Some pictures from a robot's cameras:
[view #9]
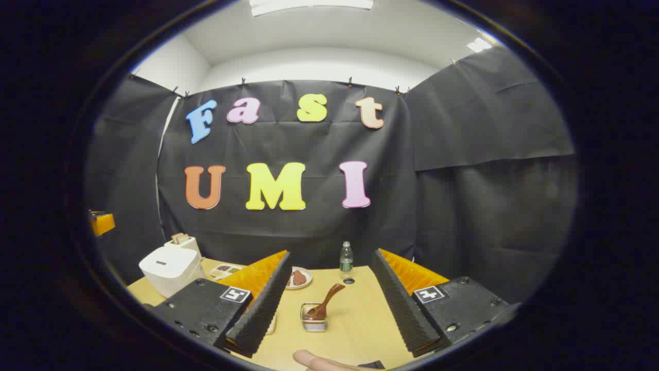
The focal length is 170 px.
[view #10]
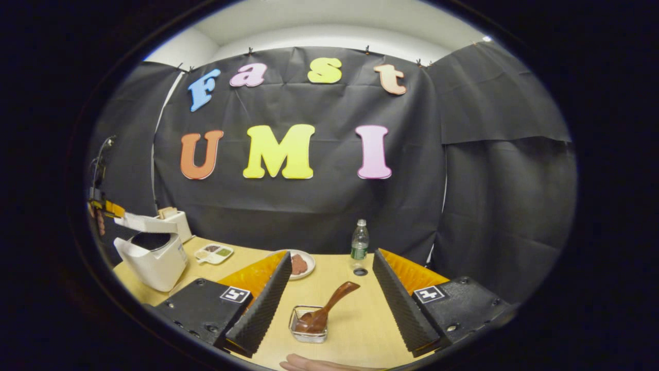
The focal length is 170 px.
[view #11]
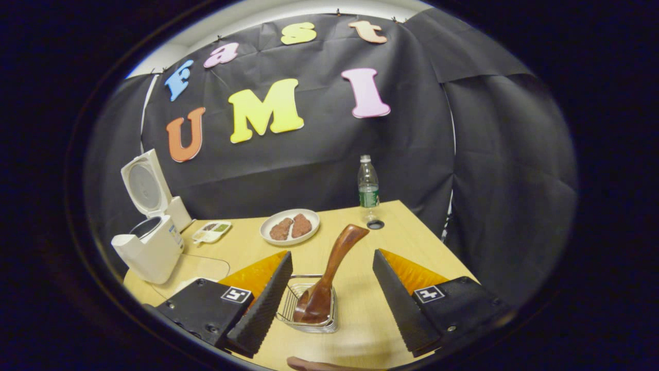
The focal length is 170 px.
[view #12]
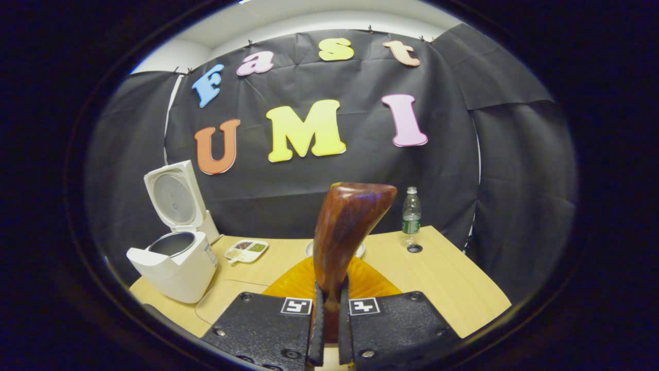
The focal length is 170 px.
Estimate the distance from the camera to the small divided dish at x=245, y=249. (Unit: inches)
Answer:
21.7 inches
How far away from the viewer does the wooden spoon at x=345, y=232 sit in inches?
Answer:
2.7 inches
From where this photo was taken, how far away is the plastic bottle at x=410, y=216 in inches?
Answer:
18.0 inches
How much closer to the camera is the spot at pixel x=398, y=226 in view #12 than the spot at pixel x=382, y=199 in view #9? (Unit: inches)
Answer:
9.4 inches
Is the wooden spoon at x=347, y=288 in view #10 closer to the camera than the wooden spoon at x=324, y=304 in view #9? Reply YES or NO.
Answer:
YES
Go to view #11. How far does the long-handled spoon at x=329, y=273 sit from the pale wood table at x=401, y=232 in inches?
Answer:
11.8 inches
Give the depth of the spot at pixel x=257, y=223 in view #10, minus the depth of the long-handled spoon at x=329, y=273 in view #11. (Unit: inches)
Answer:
22.4 inches
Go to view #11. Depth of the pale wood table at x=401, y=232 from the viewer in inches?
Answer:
16.0 inches
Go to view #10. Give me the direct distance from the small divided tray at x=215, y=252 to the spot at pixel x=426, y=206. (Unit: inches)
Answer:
42.3 inches
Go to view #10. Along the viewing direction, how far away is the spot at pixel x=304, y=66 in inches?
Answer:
26.5 inches
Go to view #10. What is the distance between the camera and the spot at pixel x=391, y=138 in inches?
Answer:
28.8 inches
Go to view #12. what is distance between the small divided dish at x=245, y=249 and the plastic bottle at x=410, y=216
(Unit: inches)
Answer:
24.0 inches
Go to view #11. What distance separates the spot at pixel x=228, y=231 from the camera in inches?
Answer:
20.7 inches
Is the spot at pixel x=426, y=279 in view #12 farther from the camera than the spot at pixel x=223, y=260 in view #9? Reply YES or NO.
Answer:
NO
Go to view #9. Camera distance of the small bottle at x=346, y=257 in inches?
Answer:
26.4 inches
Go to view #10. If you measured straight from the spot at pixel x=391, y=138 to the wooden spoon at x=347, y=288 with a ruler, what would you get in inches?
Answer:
28.9 inches
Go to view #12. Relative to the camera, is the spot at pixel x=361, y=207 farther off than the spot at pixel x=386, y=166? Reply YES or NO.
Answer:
NO
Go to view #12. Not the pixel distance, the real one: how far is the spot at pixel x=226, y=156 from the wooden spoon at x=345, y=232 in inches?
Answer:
32.5 inches
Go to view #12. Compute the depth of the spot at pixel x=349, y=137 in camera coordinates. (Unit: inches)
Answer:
26.4 inches
